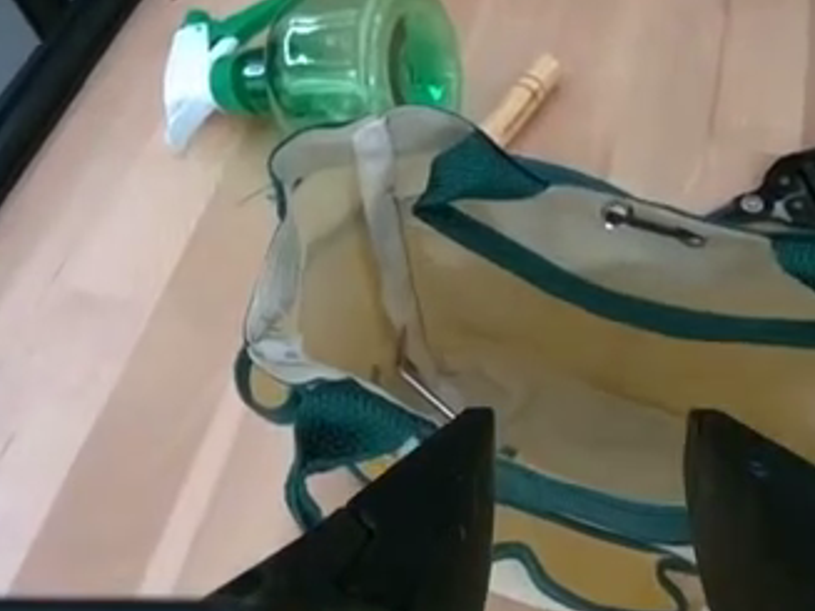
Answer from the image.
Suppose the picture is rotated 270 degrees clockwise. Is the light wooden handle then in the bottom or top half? top
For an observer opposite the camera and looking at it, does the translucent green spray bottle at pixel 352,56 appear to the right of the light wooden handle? yes
